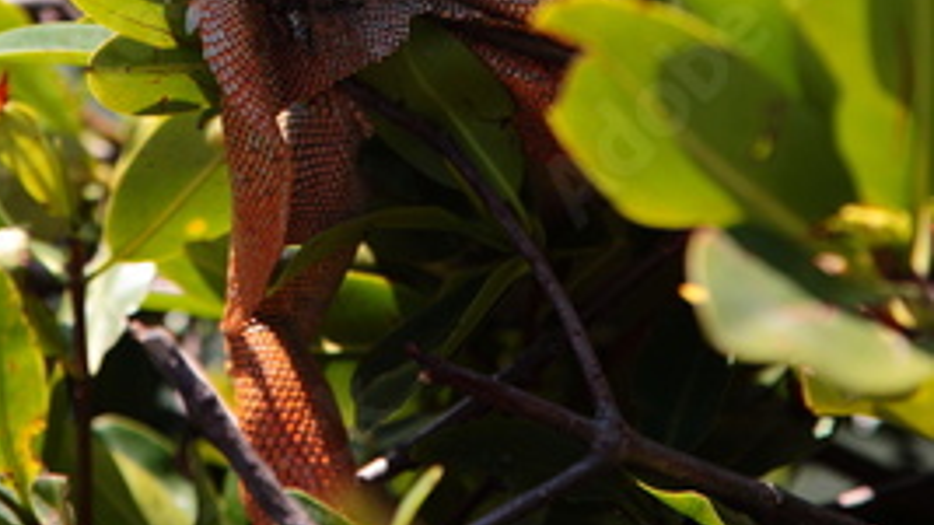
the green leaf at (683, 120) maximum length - 6 centimeters
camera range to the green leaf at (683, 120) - 49 centimeters
